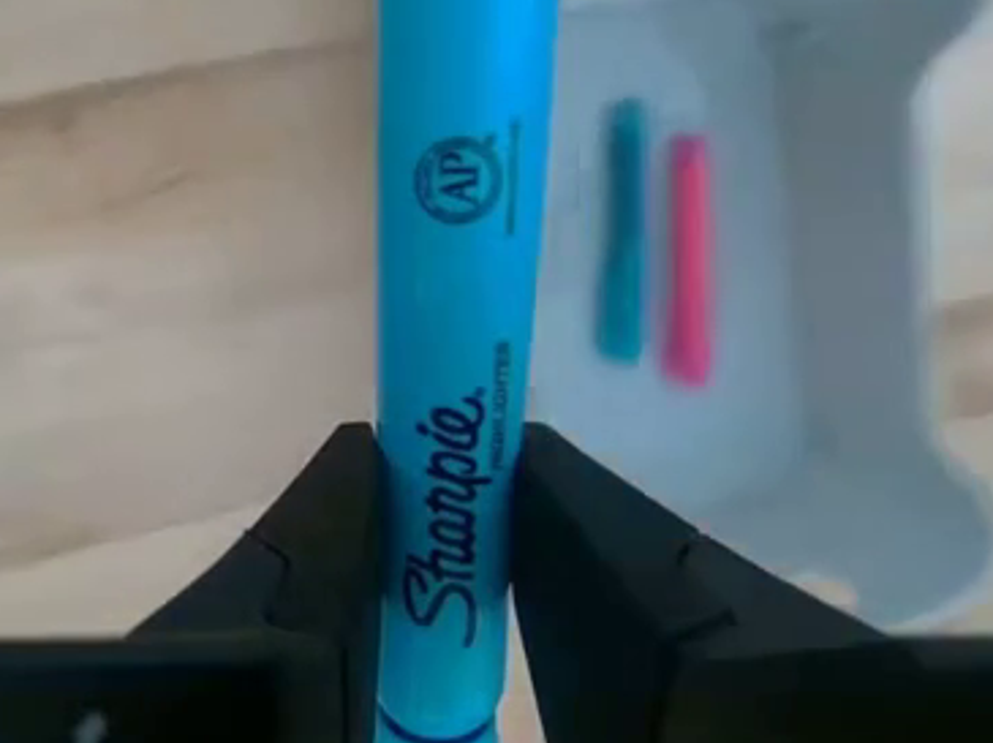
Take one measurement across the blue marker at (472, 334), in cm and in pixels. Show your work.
Real span ~ 1.5 cm
Edges: (380, 333), (532, 336)
Span in the image = sqrt((532 - 380)**2 + (336 - 333)**2) = 152 px
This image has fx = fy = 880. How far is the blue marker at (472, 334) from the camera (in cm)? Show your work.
Distance = focal length * real span / span in the image = 880 * 1.5 / 152 = 8.7 cm
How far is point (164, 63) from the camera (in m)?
0.25
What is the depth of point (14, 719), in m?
0.04
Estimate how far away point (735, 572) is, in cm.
6.8
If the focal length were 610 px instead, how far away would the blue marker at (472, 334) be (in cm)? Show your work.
Distance = focal length * real span / span in the image = 610 * 1.5 / 152 = 6.0 cm
